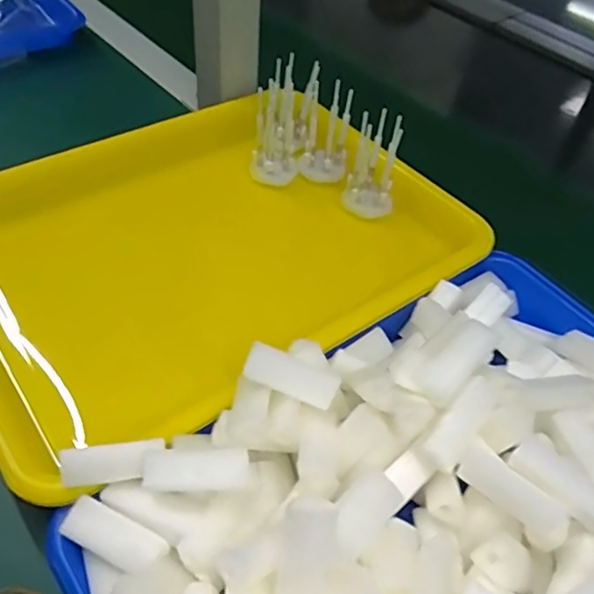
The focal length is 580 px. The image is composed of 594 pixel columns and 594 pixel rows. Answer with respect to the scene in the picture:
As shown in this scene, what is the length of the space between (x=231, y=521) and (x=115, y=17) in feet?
2.900

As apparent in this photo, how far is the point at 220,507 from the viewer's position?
25.7 cm

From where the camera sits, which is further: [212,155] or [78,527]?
[212,155]

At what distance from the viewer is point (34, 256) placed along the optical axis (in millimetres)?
455

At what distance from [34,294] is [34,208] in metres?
0.085

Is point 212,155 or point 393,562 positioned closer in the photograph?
point 393,562

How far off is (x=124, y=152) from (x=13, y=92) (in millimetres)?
219

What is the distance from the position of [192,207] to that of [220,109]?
0.087m

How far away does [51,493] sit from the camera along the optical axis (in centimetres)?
26.1

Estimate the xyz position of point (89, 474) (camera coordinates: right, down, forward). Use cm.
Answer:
(-9.2, 7.9, 25.9)

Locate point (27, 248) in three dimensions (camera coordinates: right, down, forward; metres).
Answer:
(-0.206, -0.037, 0.447)

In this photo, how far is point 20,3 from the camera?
66.0 cm

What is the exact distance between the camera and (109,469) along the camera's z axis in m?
0.259

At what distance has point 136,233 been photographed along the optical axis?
19.69 inches

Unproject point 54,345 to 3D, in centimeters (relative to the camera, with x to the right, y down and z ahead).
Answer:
(-21.8, 4.4, 52.5)

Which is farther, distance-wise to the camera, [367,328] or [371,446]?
[367,328]

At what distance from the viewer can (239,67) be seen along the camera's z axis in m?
0.502

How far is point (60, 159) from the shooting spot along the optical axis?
0.429 metres

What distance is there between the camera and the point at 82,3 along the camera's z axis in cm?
87.8

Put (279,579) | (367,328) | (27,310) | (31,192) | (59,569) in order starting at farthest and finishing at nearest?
(27,310) > (31,192) > (367,328) > (59,569) > (279,579)

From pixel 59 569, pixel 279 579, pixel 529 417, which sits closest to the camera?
pixel 279 579

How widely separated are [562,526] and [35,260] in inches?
15.78

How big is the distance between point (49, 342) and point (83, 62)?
0.982 ft
